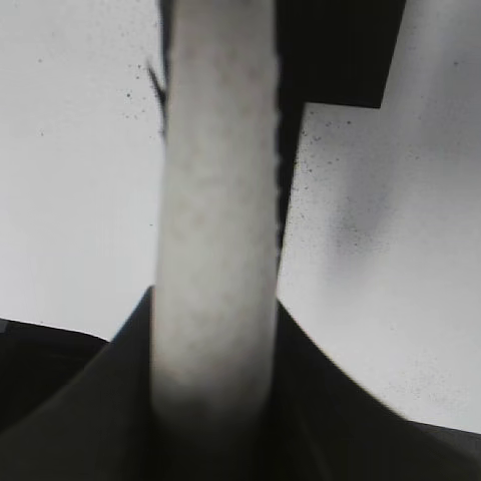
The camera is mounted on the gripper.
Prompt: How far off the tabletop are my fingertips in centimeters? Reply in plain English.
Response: I'd estimate 10 cm.

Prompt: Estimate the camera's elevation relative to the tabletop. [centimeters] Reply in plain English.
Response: It's 18 cm up.

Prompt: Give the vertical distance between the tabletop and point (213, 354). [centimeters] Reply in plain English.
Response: It's 14 cm up.

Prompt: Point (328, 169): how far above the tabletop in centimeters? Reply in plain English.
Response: It's 0 cm up.

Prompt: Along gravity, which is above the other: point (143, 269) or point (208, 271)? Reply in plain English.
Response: Point (208, 271) is higher.

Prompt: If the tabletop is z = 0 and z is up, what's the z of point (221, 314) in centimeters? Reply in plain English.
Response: Its height is 13 cm.

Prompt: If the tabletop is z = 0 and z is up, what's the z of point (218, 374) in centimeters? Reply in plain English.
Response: Its height is 14 cm.

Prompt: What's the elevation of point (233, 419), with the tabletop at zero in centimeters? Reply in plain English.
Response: It's 14 cm up.

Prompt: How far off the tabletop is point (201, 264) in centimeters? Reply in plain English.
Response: Its height is 13 cm.

